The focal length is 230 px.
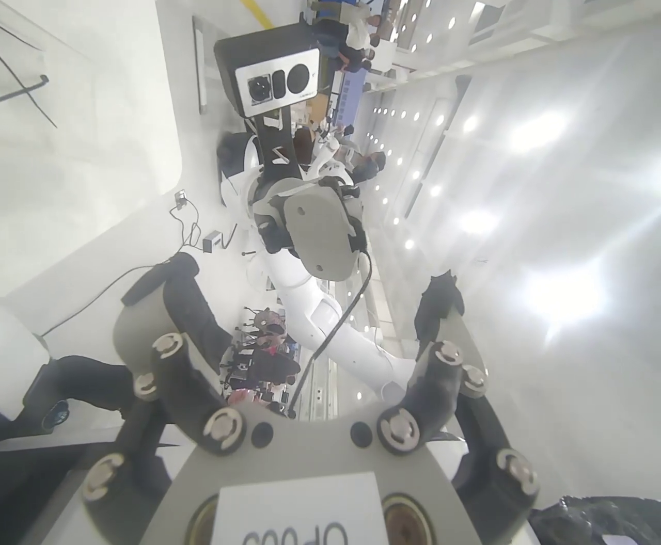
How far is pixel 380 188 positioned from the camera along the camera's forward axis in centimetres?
700.1

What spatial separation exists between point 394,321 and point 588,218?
3.937 metres

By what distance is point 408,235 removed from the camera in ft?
19.565

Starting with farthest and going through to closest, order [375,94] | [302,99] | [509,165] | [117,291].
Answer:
[375,94], [509,165], [117,291], [302,99]

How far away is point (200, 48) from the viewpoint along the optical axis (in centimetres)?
142.0

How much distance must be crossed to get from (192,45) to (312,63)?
189.2 cm

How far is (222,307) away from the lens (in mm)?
3071

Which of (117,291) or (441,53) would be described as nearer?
(117,291)

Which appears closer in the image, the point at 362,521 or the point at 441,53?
the point at 362,521

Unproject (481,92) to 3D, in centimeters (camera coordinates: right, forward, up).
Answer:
(332.1, 468.4, 363.7)

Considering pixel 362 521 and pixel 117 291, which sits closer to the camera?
pixel 362 521

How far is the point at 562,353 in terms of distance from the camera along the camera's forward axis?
3255 mm

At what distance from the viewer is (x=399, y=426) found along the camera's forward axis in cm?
5.8

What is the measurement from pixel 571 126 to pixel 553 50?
1.439 m

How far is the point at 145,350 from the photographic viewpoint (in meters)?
0.077

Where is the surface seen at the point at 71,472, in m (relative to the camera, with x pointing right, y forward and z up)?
(-0.412, 0.385, -0.338)

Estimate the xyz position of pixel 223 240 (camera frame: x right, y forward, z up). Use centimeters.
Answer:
(-106.7, 260.8, 34.1)

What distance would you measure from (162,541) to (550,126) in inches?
222.12

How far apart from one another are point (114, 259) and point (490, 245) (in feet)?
17.117

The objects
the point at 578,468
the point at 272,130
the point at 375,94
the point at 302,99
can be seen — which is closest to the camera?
the point at 302,99

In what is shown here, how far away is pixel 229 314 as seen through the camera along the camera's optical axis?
3426 millimetres

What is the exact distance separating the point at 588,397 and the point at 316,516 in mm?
4865

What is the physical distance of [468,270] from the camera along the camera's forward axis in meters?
4.535
